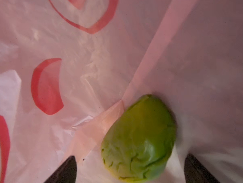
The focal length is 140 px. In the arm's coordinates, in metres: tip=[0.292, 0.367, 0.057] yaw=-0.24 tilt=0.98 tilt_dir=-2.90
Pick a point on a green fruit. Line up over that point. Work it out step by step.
Green fruit: at (138, 144)
Going straight down, the gripper lands at: (128, 162)
Error right in the image ≈ 0.002 m
Error up in the image ≈ 0.023 m
Image right, in the arm's axes = (cos(yaw), sin(yaw)) = (cos(-0.24), sin(-0.24)) = (0.971, -0.238)
Image up, in the arm's axes = (-sin(yaw), cos(yaw)) = (0.238, 0.971)
Move = error right × image right + error up × image up = 0.002 × (0.971, -0.238) + 0.023 × (0.238, 0.971) = (0.007, 0.022) m
Goal = tip + move = (0.292, 0.367) + (0.007, 0.022) = (0.299, 0.389) m
Length of the move = √(0.007² + 0.022²) = 0.023 m
Lined up before moving (within 0.02 m)? 0.023 ≥ 0.02, so no
